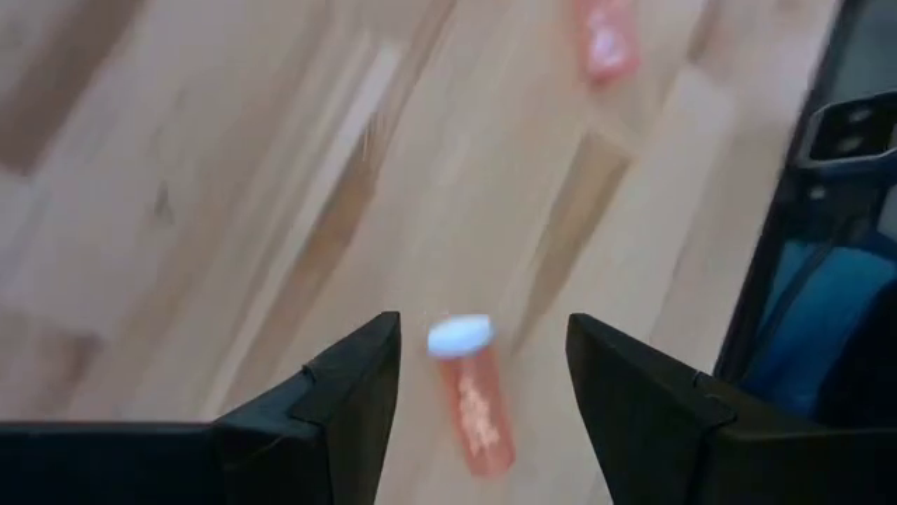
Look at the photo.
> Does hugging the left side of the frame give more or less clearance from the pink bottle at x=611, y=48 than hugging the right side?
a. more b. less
a
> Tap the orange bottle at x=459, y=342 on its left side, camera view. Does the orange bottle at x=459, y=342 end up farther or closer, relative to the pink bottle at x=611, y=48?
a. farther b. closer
b
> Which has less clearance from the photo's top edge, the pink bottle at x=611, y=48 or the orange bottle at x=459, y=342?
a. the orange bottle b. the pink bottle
b
